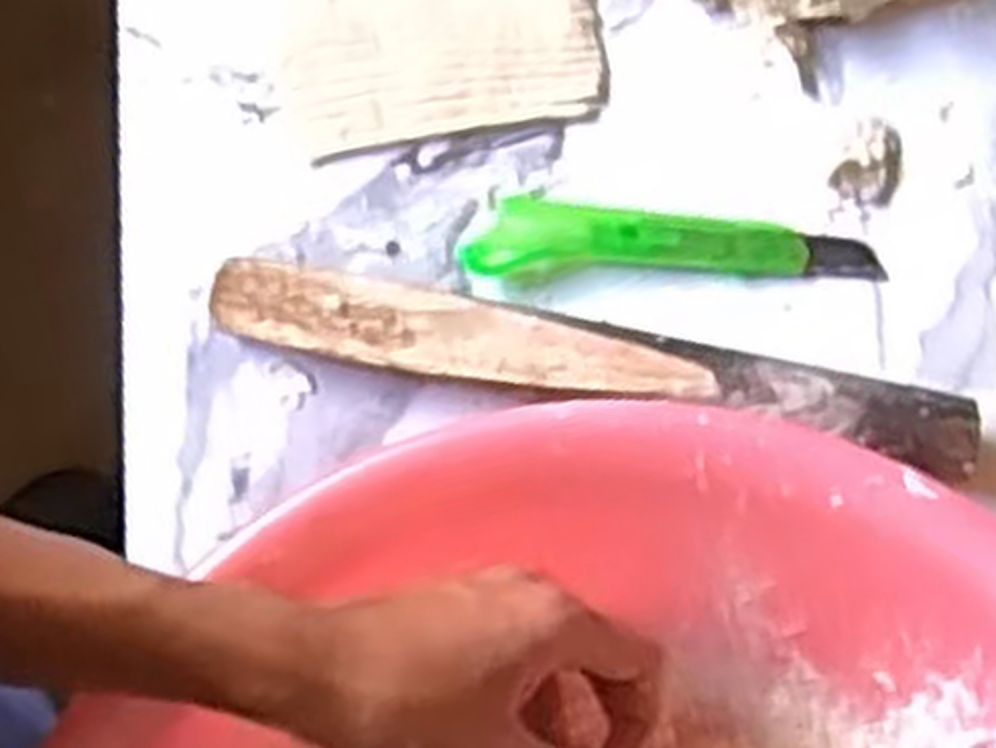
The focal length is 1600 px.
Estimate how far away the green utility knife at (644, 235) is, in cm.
67.1
